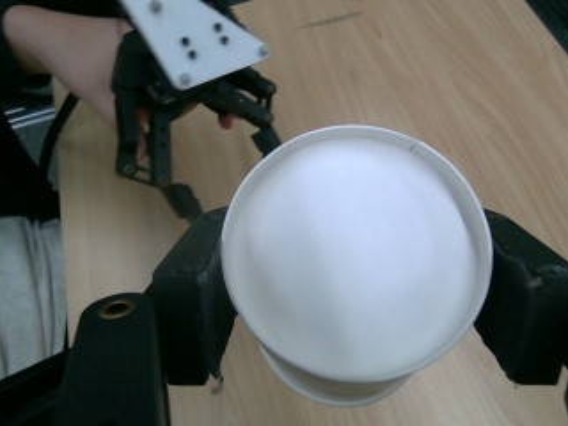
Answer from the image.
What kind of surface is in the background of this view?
It is a light brown tabletop with a wood grain.
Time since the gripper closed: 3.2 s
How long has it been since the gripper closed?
It has been 3.2 s since the gripper closed.
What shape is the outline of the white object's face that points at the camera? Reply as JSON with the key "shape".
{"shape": "round"}
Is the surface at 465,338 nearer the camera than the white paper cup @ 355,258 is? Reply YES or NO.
NO
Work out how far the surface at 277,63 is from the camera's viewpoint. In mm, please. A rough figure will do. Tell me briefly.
About 467 mm.
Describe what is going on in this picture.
Two black gripper jaws are on either side of a white, cup-like object, seen end-on. Behind it, at the upper left, a person's hand is next to another black mechanical gripper with a pale plate on top. All of this is over a wood-grain table.
